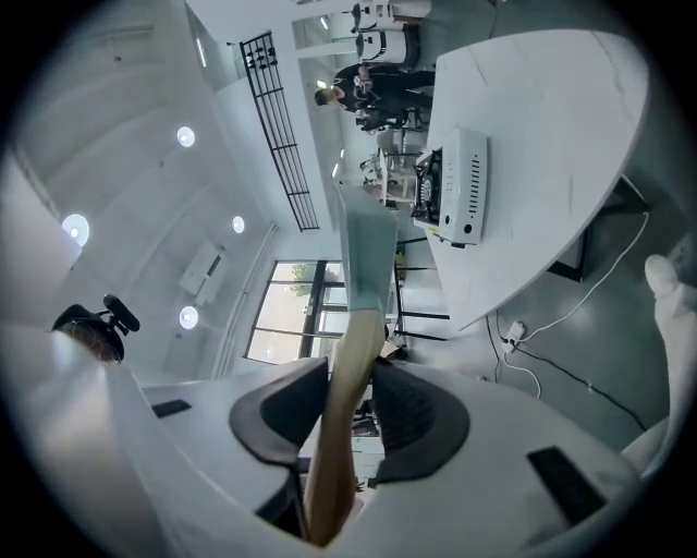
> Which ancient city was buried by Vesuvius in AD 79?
Pompeii
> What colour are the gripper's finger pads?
Black
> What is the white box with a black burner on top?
A portable gas stove
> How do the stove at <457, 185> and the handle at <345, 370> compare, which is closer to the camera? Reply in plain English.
That's the handle.
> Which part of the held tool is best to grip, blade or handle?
Handle
